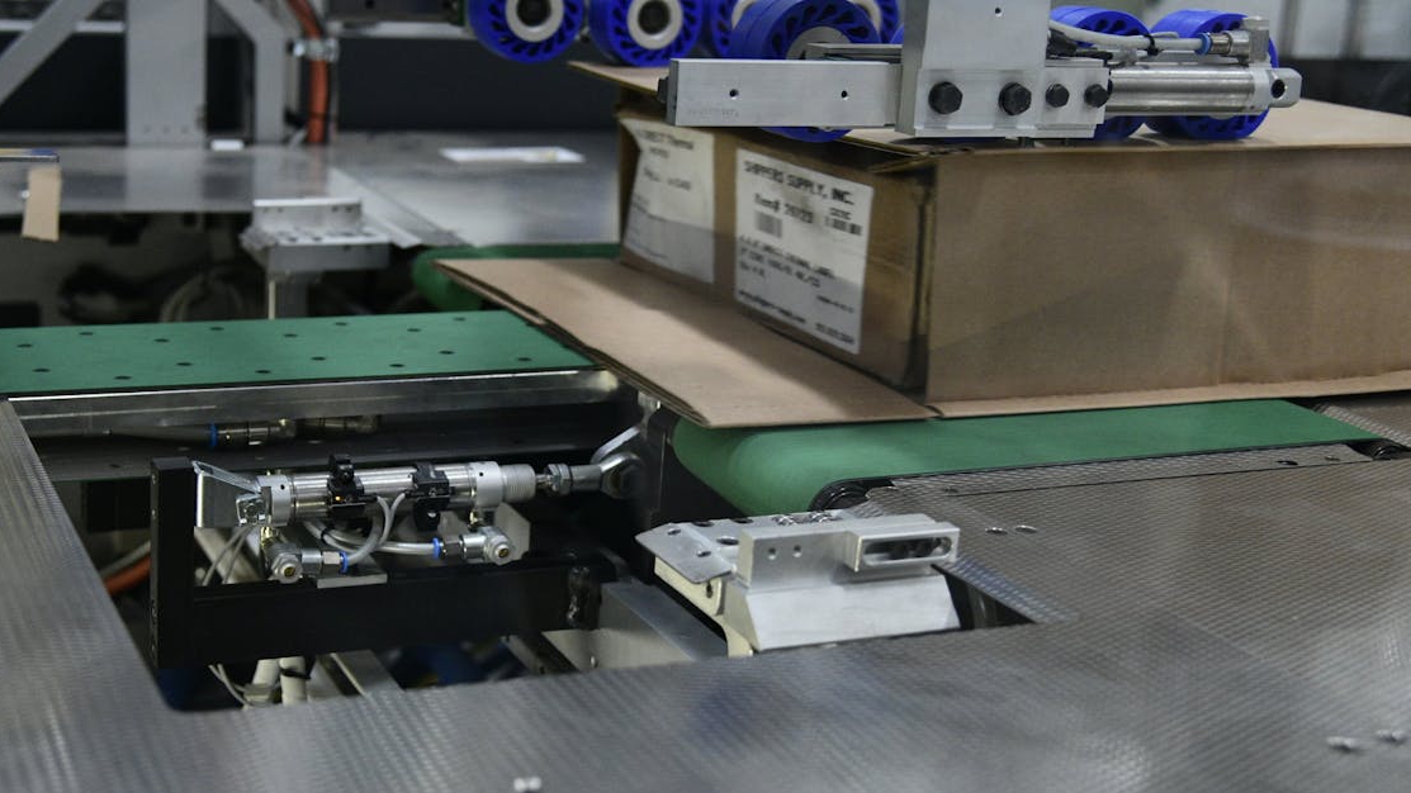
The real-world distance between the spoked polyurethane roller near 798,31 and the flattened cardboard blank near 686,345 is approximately 0.2 meters.
